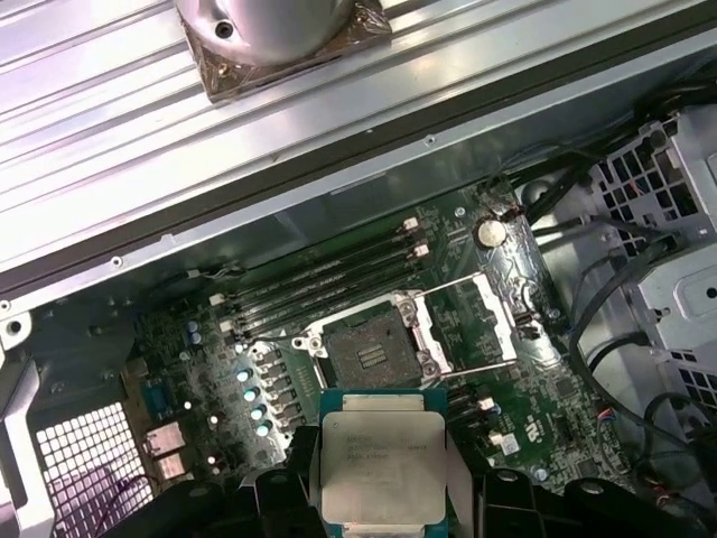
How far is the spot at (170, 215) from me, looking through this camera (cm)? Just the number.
18
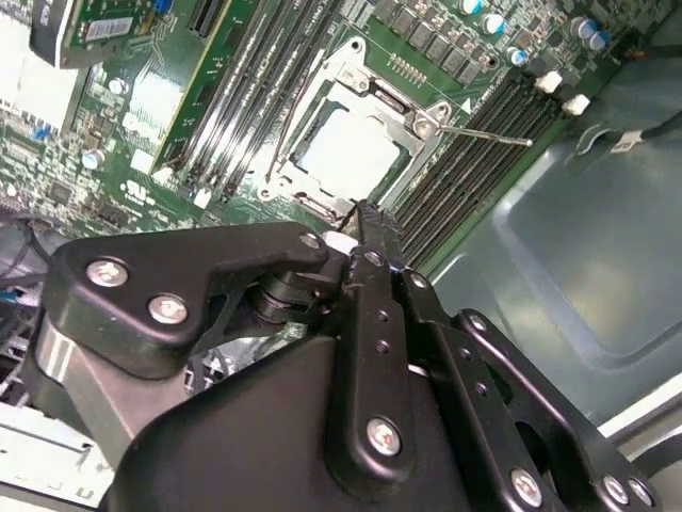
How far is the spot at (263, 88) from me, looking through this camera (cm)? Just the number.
22
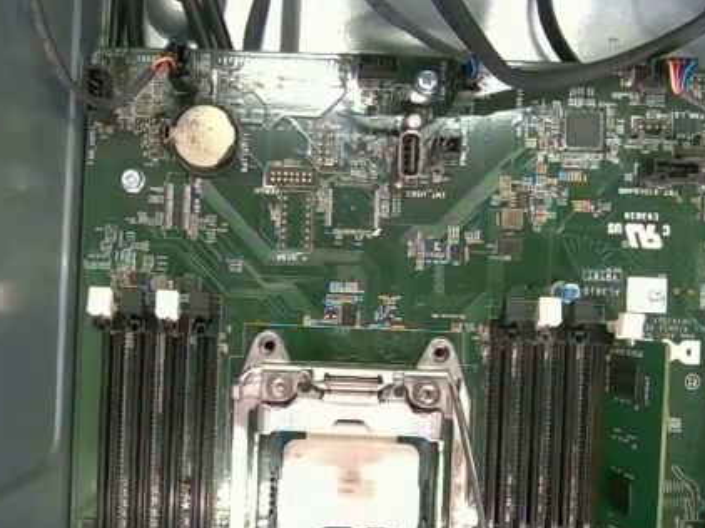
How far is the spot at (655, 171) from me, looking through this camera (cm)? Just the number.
22
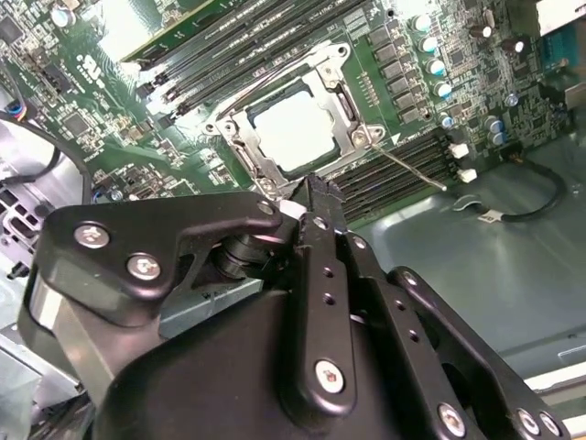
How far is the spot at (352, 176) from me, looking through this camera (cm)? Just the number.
25
